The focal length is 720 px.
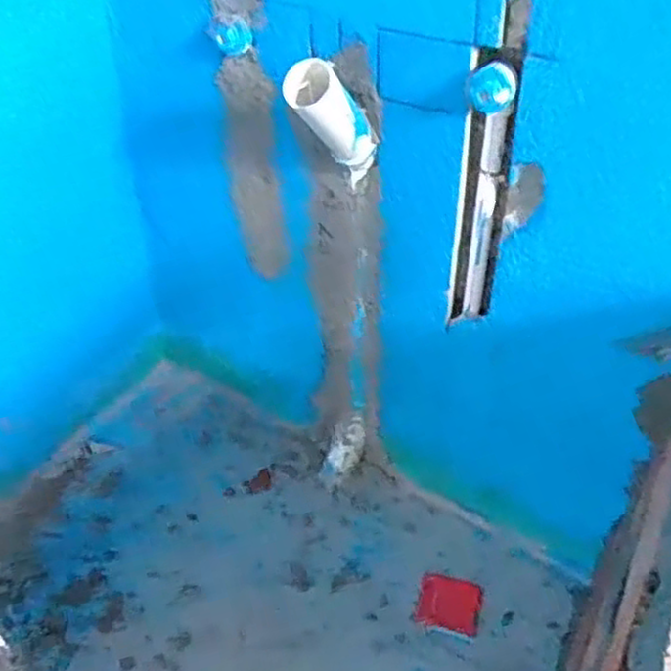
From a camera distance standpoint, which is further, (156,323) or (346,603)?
(156,323)

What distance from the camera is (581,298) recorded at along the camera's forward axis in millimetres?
771

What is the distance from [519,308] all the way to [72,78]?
0.603m

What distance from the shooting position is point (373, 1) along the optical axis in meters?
0.689

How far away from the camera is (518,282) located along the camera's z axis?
0.797 meters

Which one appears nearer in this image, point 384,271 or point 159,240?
point 384,271

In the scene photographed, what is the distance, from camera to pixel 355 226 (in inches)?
33.82

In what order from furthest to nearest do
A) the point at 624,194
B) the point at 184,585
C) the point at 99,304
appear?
the point at 99,304 > the point at 184,585 > the point at 624,194

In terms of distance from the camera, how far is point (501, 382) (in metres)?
0.894

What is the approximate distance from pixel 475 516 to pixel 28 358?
2.145ft

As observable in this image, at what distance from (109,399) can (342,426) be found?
0.366m

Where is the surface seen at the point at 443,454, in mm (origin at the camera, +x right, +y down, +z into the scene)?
(149, 164, 996)

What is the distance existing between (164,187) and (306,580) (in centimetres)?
57.5

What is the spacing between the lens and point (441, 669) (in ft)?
2.815

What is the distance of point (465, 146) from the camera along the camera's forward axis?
72.3cm

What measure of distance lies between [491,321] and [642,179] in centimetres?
25.1

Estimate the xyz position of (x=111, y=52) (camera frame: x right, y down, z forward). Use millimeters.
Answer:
(-277, -349, 888)

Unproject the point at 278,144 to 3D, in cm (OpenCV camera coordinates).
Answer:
(-6.7, -22.3, 84.1)

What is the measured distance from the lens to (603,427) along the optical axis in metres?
0.843

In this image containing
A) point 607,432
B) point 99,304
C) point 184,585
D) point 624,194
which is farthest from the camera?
point 99,304

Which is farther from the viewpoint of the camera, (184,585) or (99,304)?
(99,304)

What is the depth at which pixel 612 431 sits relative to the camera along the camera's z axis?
836 mm

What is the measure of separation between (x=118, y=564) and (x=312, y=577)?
0.841 ft
